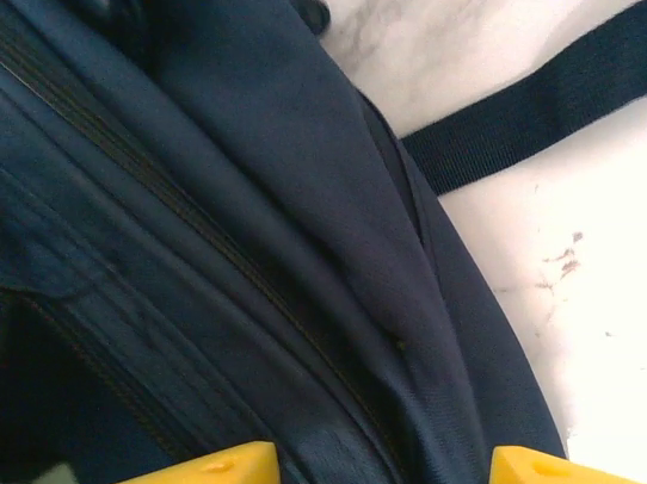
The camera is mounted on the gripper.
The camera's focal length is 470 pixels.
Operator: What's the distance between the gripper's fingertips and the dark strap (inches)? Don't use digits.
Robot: five inches
